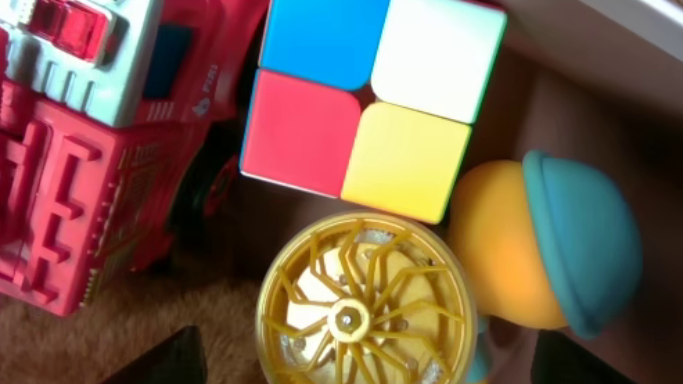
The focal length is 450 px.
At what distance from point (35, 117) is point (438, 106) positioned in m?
0.081

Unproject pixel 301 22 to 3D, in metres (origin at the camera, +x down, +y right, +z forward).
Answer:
(-0.036, -0.008, 0.095)

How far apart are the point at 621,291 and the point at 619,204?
23mm

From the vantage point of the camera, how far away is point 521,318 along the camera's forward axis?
0.395 ft

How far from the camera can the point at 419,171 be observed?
103mm

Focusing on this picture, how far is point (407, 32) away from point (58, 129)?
72mm

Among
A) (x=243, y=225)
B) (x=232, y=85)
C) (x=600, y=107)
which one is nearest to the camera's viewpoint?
(x=232, y=85)

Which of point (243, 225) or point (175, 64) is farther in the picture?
point (243, 225)

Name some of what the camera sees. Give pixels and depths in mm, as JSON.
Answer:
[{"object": "teal cap", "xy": [543, 248], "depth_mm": 108}, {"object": "yellow spoked wheel", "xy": [365, 318], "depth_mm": 101}, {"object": "coloured cube", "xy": [370, 81], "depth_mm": 99}, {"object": "red toy truck", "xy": [60, 144], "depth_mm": 91}]

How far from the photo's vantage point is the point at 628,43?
0.069m

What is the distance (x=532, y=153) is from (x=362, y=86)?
0.053 metres

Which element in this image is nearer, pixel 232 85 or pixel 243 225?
pixel 232 85

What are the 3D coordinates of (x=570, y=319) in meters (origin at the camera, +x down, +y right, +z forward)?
(0.033, 0.059, 0.112)

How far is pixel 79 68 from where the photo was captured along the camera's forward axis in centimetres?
8.4

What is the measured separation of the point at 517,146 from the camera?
0.147 metres

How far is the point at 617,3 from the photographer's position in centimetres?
6.1

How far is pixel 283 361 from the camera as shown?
0.362 feet

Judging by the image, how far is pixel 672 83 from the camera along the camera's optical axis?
77mm
